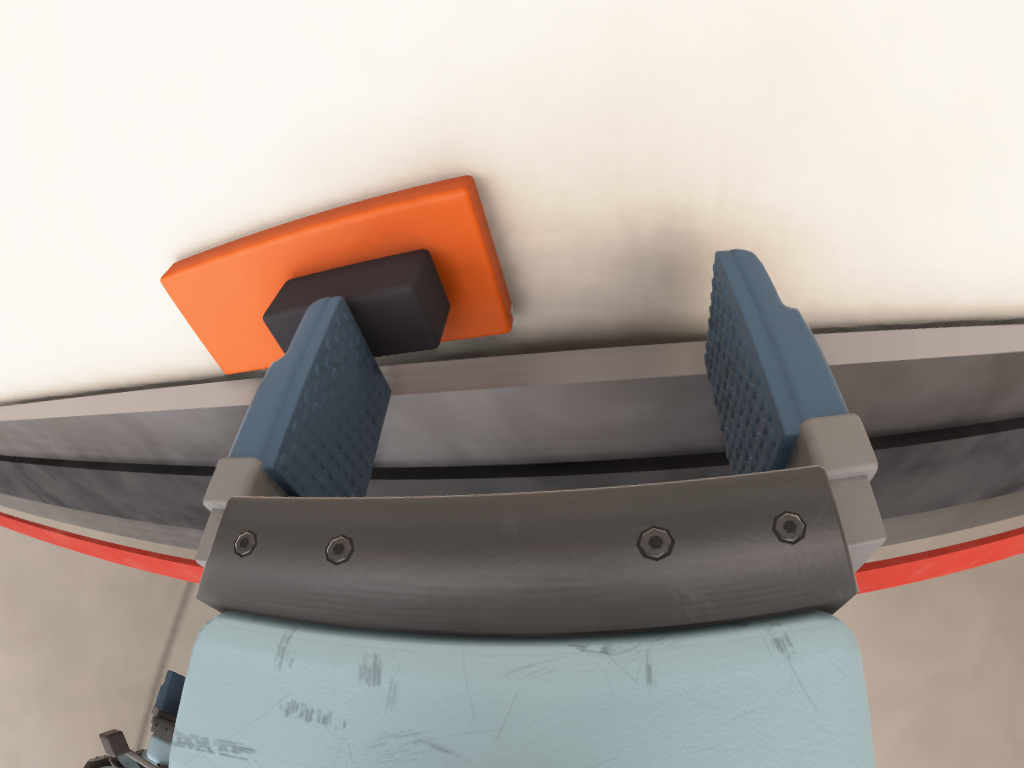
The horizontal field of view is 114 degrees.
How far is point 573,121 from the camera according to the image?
0.12 meters

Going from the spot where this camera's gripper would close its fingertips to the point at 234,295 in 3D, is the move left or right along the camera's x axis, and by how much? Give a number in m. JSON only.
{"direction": "left", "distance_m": 0.099}

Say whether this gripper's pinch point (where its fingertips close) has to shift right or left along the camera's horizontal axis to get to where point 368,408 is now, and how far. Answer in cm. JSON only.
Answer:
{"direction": "left", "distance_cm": 4.4}

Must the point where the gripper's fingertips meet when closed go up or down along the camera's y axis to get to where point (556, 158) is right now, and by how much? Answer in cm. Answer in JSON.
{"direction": "up", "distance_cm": 4.6}

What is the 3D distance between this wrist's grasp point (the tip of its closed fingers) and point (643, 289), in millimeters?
46

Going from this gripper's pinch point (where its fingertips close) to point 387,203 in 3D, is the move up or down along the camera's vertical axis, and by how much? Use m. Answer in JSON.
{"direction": "up", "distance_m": 0.035}

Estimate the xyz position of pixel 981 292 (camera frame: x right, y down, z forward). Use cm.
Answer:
(17.5, -3.4, 13.3)

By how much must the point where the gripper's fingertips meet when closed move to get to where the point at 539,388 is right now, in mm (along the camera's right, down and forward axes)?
(3, 16, 30)

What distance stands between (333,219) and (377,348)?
39 millimetres

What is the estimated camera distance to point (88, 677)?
130.6 cm

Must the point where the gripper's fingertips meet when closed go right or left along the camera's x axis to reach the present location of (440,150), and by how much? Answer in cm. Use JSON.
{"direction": "left", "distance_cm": 2.5}

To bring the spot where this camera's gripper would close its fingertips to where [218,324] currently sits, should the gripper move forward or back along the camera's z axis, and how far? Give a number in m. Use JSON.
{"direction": "forward", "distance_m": 0.034}

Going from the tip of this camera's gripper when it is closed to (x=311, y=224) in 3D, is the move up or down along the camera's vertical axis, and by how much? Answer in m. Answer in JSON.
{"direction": "up", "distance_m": 0.032}

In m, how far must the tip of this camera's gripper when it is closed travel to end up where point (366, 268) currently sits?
0.05

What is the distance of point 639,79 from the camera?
0.358ft

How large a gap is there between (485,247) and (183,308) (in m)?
0.12

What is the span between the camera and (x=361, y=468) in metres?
0.13

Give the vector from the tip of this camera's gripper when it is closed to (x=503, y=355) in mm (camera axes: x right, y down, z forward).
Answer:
(-8, 4, 50)

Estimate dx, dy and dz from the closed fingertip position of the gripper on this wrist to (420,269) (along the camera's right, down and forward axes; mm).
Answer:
(-29, -15, -1)

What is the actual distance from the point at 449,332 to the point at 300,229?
56mm
